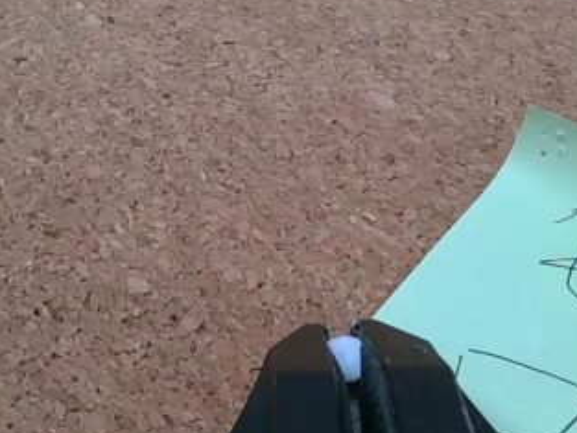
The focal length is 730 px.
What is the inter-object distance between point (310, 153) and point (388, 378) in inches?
2.67

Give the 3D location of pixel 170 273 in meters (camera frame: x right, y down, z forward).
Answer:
(-0.020, 0.010, 0.120)

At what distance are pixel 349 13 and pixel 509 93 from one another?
0.043 m

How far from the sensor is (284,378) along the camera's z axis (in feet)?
0.266

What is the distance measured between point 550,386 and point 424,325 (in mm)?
21

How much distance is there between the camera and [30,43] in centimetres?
16.2

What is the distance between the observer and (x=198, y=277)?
120 mm

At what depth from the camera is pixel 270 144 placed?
142 mm

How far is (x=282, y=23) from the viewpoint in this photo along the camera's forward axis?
0.560ft

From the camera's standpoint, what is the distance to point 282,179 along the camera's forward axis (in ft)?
0.447

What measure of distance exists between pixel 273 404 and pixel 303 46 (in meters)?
0.105

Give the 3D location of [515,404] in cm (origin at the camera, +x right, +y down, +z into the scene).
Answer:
(3.3, 2.8, 10.5)

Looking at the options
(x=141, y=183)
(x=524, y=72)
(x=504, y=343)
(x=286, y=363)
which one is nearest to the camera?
(x=286, y=363)

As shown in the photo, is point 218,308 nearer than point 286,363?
No

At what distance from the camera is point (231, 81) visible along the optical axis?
0.155 meters

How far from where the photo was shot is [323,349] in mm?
90

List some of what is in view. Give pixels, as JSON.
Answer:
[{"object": "small whitish pinhead", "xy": [341, 358]}]

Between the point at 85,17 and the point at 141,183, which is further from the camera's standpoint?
the point at 85,17
